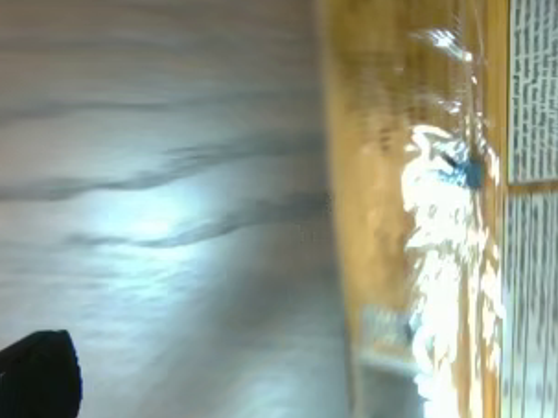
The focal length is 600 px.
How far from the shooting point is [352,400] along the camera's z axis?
0.194 metres

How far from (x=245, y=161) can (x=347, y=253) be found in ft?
0.139

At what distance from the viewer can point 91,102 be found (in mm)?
187

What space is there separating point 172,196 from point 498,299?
0.338 ft

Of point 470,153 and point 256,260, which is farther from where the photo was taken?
point 256,260

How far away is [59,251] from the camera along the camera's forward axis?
21.1 cm

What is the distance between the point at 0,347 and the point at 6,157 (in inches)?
2.84

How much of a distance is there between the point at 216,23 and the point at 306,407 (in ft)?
0.443

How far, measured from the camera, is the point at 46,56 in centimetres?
18.4

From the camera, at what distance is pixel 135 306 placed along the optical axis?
0.215m

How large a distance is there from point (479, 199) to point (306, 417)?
118 mm

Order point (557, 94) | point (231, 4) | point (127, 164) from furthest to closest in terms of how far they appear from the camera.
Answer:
point (127, 164) > point (231, 4) > point (557, 94)

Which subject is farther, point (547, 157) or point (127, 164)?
point (127, 164)

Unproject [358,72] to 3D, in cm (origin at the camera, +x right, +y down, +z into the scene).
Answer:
(1.9, -3.3, 14.1)

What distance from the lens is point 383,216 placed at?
154 mm

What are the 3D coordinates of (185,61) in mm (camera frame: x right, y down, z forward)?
(-26, -42, 176)

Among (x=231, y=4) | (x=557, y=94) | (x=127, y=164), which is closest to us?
(x=557, y=94)

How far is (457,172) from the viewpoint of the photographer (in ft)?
0.454

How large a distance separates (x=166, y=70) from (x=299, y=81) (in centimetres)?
3.8

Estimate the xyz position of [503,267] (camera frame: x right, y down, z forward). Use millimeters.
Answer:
(57, 15, 145)

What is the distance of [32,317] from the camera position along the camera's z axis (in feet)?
0.737

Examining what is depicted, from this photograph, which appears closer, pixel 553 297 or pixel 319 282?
pixel 553 297

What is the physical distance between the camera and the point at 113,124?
189 mm
